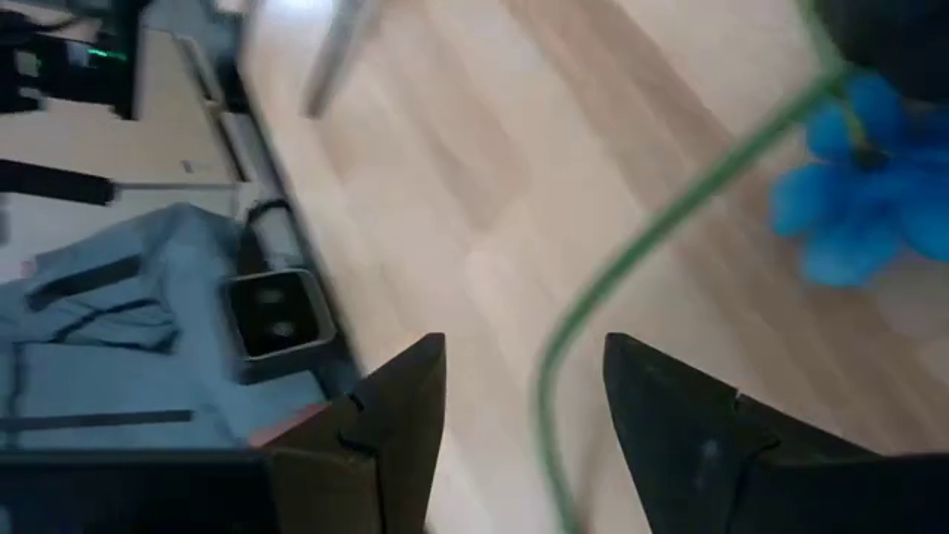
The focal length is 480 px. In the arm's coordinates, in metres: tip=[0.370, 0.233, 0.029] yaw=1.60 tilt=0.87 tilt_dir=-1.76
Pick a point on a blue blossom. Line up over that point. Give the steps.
Blue blossom: pixel (859, 193)
Going straight down, the gripper lands at: (604, 322)
Offset right in the picture ~ 0.051 m
Offset up in the picture ~ 0.037 m
Picture right, in the arm's axes = (cos(yaw), sin(yaw)) = (cos(1.60), sin(1.60)) = (-0.029, 1.000)
Picture up, in the arm's axes = (-sin(yaw), cos(yaw)) = (-1.000, -0.029)
Move = offset right * picture right + offset up * picture up = 0.051 * (-0.029, 1.000) + 0.037 * (-1.000, -0.029) = (-0.038, 0.050) m
Target = tip + move = (0.370, 0.233) + (-0.038, 0.050) = (0.332, 0.283) m
Length of the move = sqrt((-0.038)**2 + 0.050**2) = 0.063 m
Lined up already (within 0.02 m)? 0.063 >= 0.02, so no
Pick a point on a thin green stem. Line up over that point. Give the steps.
Thin green stem: pixel (583, 306)
Going straight down, the gripper lands at: (604, 322)
Offset right in the picture ~ -0.007 m
Offset up in the picture ~ 0.003 m
Picture right, in the arm's axes = (cos(yaw), sin(yaw)) = (cos(1.60), sin(1.60)) = (-0.029, 1.000)
Picture up, in the arm's axes = (-sin(yaw), cos(yaw)) = (-1.000, -0.029)
Move = offset right * picture right + offset up * picture up = -0.007 * (-0.029, 1.000) + 0.003 * (-1.000, -0.029) = (-0.003, -0.007) m
Target = tip + move = (0.370, 0.233) + (-0.003, -0.007) = (0.367, 0.226) m
Length of the move = sqrt((-0.003)**2 + (-0.007)**2) = 0.008 m
Lined up already (within 0.02 m)? 0.008 < 0.02, so yes
